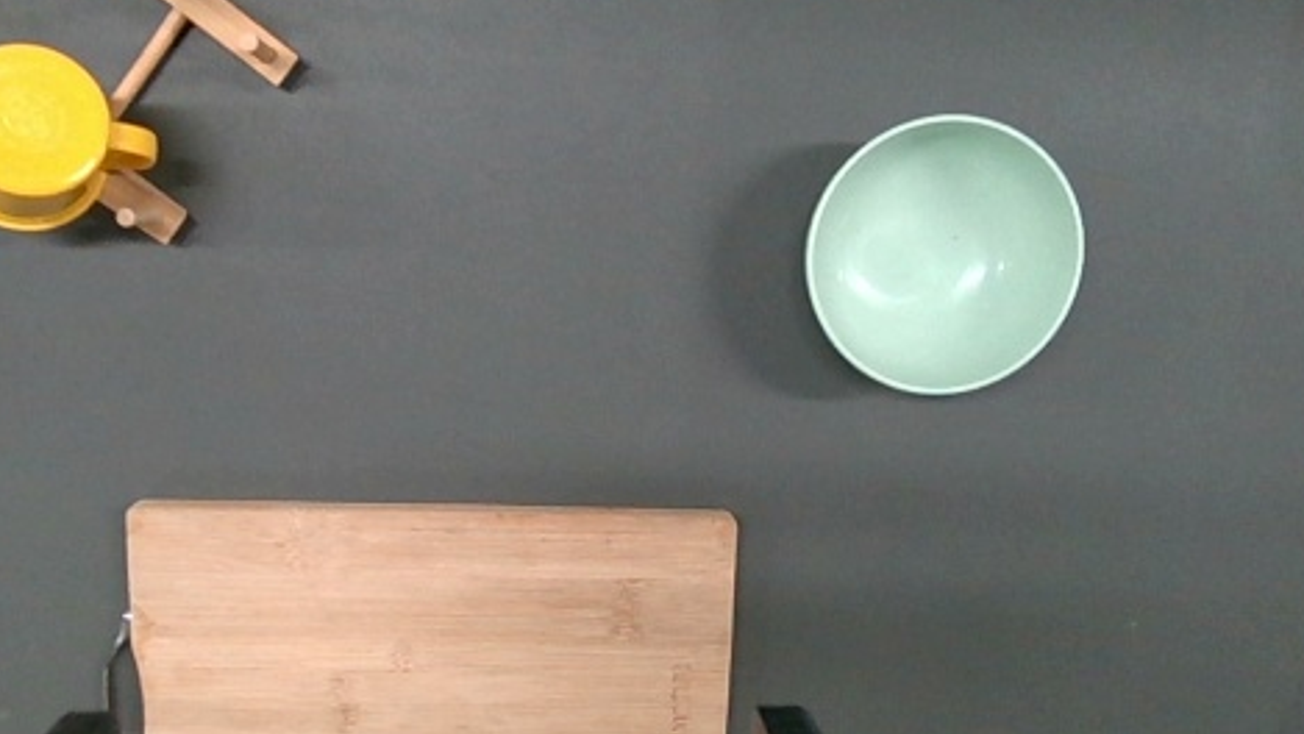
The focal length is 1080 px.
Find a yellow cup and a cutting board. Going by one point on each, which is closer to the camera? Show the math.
Yellow cup: at (29, 143), depth ≈ 46.0 cm
Cutting board: at (418, 707), depth ≈ 60.0 cm
Depths: 46.0 < 60.0
Answer: yellow cup
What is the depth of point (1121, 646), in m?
0.61
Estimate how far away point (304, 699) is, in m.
0.60
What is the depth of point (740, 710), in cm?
61.4
